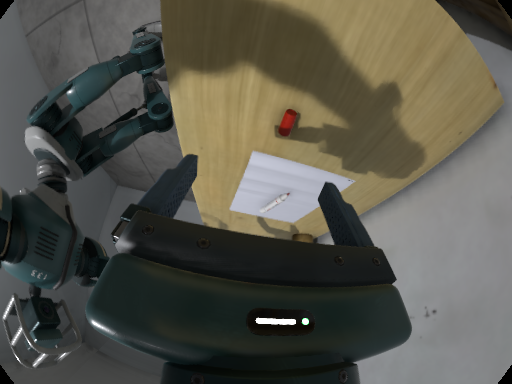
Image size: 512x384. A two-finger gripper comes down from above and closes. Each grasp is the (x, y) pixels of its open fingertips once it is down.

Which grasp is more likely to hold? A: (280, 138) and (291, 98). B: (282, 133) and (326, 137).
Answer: A

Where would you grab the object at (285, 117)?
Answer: [[273, 117], [300, 123]]

